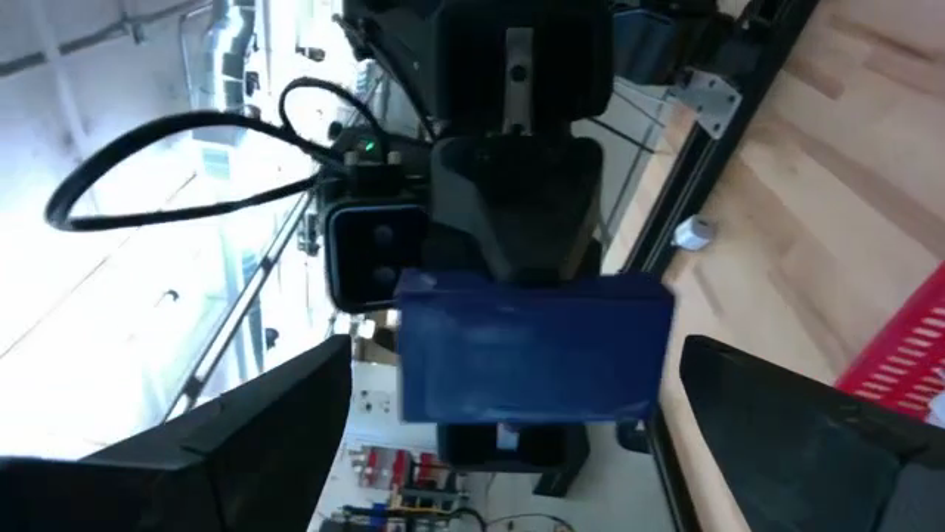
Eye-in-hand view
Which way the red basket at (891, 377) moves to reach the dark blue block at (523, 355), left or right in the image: left.
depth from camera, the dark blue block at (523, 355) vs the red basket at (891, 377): closer
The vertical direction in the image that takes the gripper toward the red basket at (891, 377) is down.
